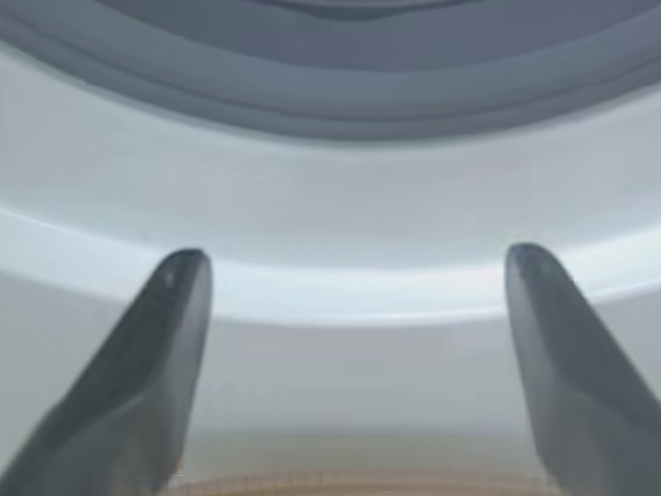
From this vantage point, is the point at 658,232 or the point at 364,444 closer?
the point at 658,232

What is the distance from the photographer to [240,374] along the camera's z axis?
13.13 inches

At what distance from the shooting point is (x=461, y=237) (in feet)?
0.939

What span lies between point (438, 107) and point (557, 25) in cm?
4.5

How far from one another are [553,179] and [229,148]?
0.114m

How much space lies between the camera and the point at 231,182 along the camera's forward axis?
0.271m

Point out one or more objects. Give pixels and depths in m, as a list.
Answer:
- white washing machine (380,215): 0.280 m

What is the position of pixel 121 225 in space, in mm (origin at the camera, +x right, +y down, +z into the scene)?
(-78, -9, 287)

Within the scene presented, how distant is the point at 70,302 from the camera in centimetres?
29.3

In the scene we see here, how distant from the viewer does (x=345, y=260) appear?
11.66 inches

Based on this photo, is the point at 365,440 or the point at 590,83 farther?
the point at 365,440

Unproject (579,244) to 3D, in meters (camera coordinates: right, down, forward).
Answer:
(0.096, -0.001, 0.285)

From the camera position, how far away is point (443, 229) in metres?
0.284

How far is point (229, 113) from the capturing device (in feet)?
0.801

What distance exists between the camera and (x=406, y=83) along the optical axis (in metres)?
0.233

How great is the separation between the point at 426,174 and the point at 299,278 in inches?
2.74

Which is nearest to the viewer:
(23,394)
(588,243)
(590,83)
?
(590,83)

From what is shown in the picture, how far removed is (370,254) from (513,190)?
0.202 ft
